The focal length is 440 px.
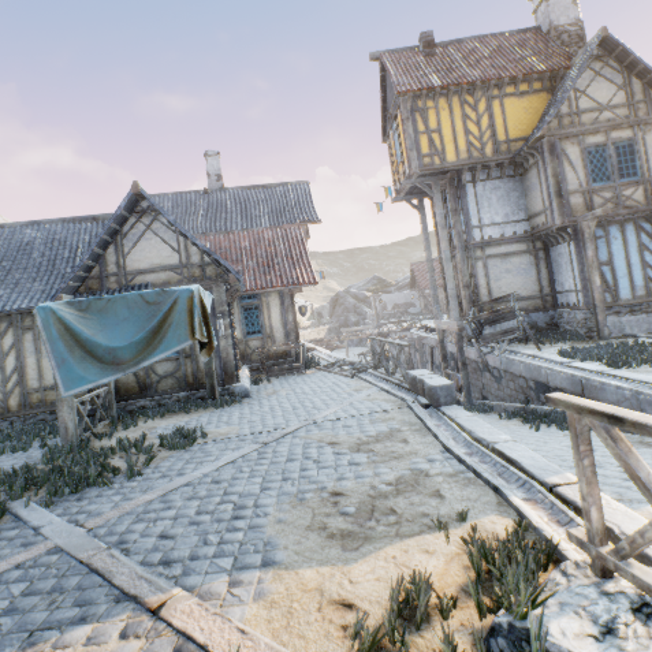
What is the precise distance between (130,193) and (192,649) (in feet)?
37.0

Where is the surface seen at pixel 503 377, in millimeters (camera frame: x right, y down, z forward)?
(5742, 1622, 14658)

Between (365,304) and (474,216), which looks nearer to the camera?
(474,216)

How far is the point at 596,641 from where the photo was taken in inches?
99.8

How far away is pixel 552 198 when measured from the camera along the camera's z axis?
15.0 metres

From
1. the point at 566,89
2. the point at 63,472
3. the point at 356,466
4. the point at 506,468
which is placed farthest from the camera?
the point at 566,89

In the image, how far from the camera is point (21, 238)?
13.6 m

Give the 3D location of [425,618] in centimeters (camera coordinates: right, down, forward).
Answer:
(69, 203, 328)

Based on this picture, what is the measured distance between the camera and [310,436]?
26.5 ft

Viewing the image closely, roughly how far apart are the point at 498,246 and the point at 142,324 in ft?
45.0

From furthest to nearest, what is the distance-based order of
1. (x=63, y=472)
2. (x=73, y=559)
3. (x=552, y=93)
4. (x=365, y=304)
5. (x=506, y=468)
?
(x=365, y=304), (x=552, y=93), (x=63, y=472), (x=506, y=468), (x=73, y=559)

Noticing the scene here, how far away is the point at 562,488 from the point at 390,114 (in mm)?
18425

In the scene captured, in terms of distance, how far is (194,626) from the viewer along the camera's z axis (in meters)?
3.41

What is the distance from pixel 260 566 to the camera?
4.17 metres

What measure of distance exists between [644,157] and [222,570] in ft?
57.0

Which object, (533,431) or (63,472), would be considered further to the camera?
(533,431)

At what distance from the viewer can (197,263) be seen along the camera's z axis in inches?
506

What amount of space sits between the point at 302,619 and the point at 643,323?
15903 mm

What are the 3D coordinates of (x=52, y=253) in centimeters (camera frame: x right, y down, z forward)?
(-860, -230, 1325)

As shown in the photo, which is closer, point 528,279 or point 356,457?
point 356,457

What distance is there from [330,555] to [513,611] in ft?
5.97

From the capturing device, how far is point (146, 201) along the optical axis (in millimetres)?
12546

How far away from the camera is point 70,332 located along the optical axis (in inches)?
342
